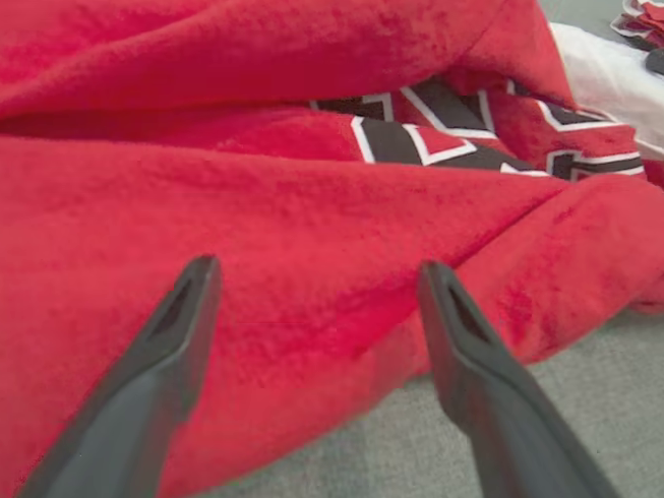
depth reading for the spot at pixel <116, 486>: 2.5 inches
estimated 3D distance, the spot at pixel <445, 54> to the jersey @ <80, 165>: 4.1 inches
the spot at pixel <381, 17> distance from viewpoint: 5.2 inches
